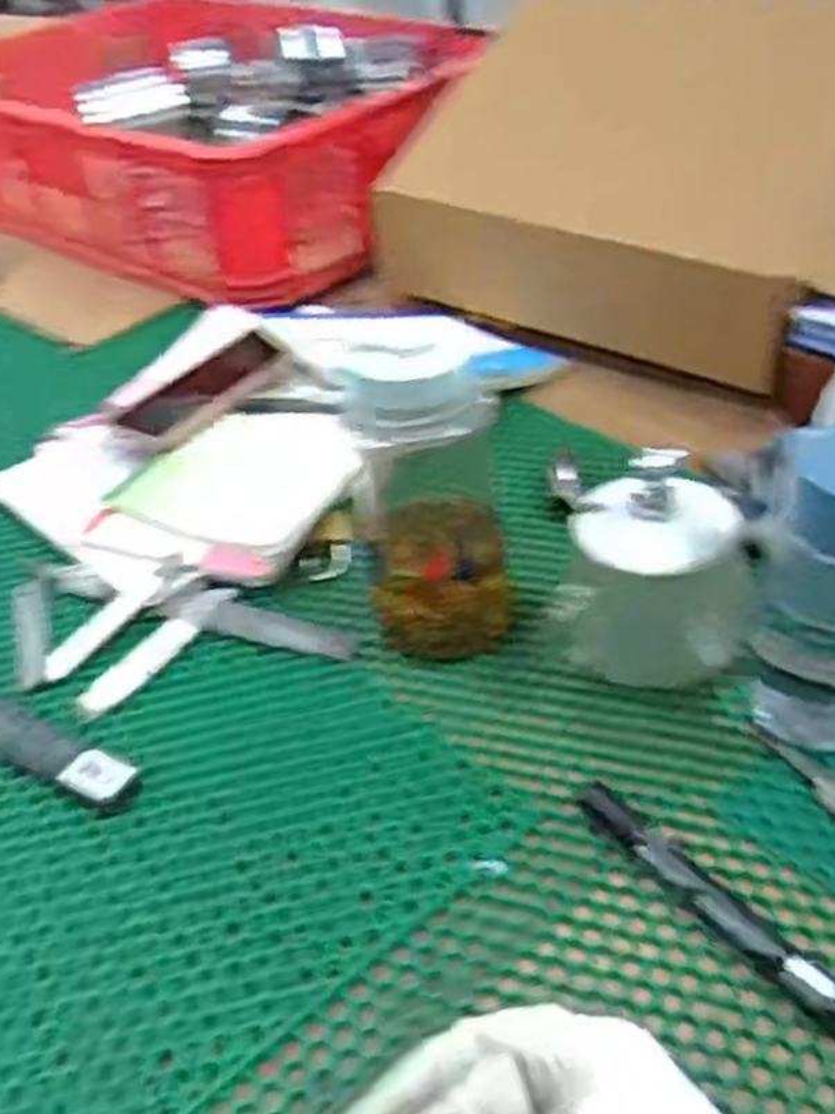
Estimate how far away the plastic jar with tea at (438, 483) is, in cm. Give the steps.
Edge pixels: (411, 345), (443, 661)
Actual size ≈ 16.5 cm
Apparent size = √((443 - 411)² + (661 - 345)²) = 318 px
Focal length ≈ 1060 px
Distance = focal length · actual size / apparent size = 1060 · 16.5 / 318 = 55.0 cm
